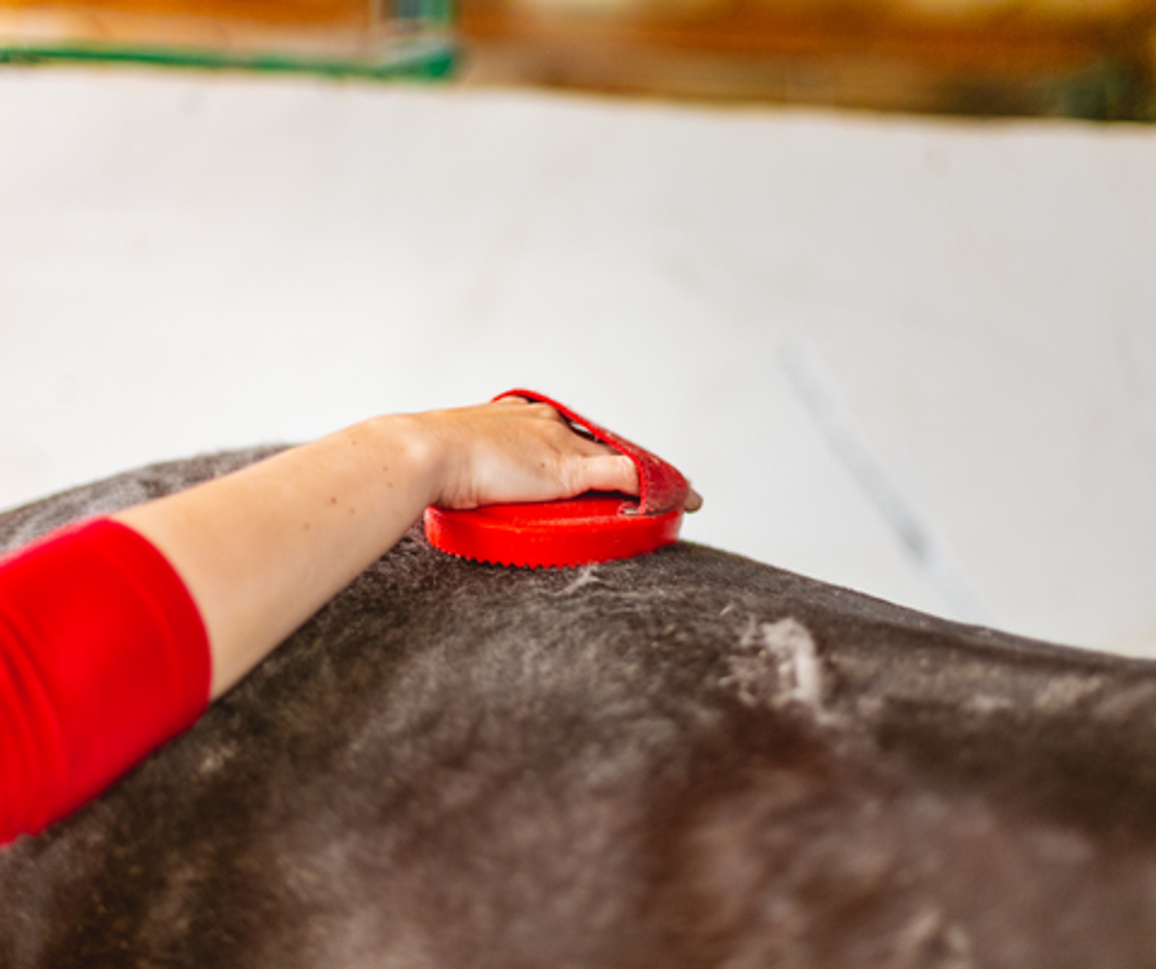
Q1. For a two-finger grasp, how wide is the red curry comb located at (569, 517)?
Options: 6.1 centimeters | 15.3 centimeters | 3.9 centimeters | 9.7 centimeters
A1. 9.7 centimeters

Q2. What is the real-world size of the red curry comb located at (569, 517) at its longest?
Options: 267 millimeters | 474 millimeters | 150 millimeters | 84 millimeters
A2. 150 millimeters

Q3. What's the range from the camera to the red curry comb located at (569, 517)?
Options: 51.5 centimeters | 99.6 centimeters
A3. 51.5 centimeters

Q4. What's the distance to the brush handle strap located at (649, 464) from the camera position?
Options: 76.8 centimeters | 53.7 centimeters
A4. 53.7 centimeters

